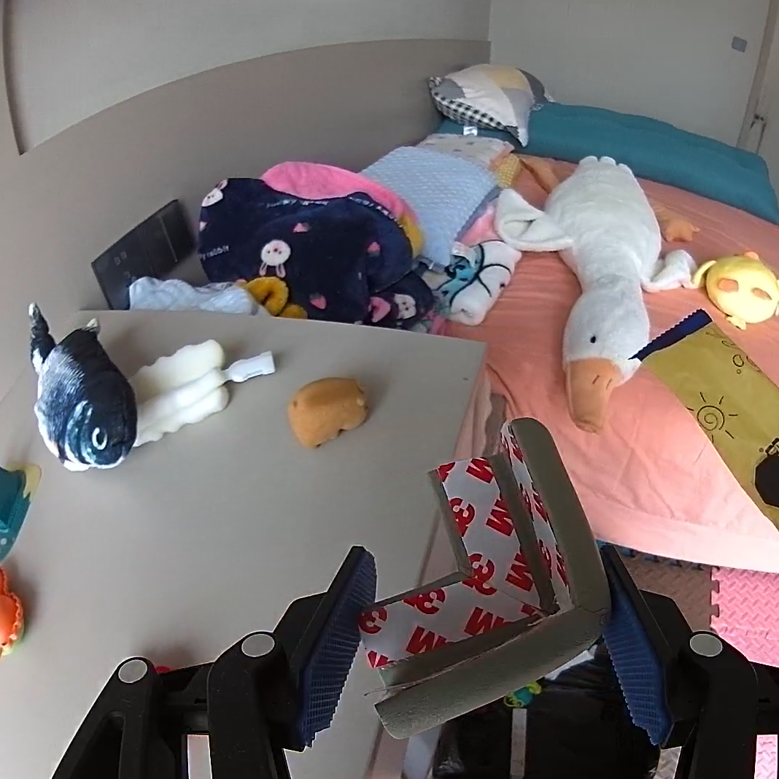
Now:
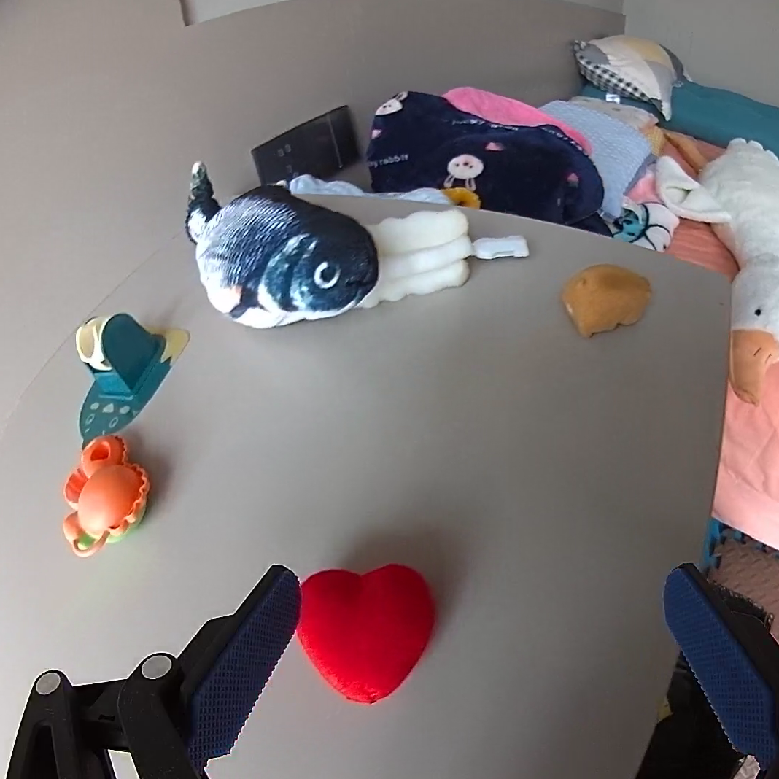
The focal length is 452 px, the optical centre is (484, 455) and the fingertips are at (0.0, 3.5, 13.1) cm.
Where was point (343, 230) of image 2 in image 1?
[109, 394]
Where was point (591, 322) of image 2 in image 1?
[309, 438]
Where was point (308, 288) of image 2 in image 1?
[91, 449]
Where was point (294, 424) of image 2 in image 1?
[106, 552]
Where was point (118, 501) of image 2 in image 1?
[4, 623]
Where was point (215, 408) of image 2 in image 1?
[59, 540]
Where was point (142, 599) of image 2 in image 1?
[34, 697]
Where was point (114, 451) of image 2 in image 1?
out of view
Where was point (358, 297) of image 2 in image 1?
[125, 451]
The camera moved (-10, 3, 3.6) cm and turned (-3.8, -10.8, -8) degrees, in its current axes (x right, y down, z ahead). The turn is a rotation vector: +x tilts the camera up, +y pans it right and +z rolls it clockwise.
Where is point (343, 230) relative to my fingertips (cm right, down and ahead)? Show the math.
Same point in image 1: (109, 394)
Lens distortion: noticeable, but triangulation still works here
Corrected for the turn = (109, 394) rotated by (3.8, 10.8, 8) degrees = (243, 332)
Disparity in y = 332 - 230 = 102 px
Pixels from centre = 332 - 455 = -123 px
Depth = (focal length * move down - pixels from centre * move ahead) / disparity = (452 * 3 - (-123) * 3.6) / 102 = (1356 - (-442.8)) / 102 = 1798.8 / 102 = 17.6 cm
Right of the camera ≈ -6.3 cm
Down from the camera ≈ -10.0 cm
Offset = (right, down, depth) - fingertips = (-6.3, -10.0, 17.6) - (0.0, 3.5, 13.1) = (-6.3, -13.5, 4.5) cm
Is that point where the fingertips would close? no
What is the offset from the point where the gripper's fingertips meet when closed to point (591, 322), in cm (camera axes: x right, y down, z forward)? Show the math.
Same point in image 1: (309, 438)
Lens distortion: too large to triangulate
Depth by eye ≈ 21.3 cm
Right of the camera ≈ 5.3 cm
Down from the camera ≈ -6.6 cm
Offset = (right, down, depth) - fingertips = (5.3, -6.6, 21.3) - (0.0, 3.5, 13.1) = (5.3, -10.1, 8.2) cm
Is that point where the fingertips would close? no
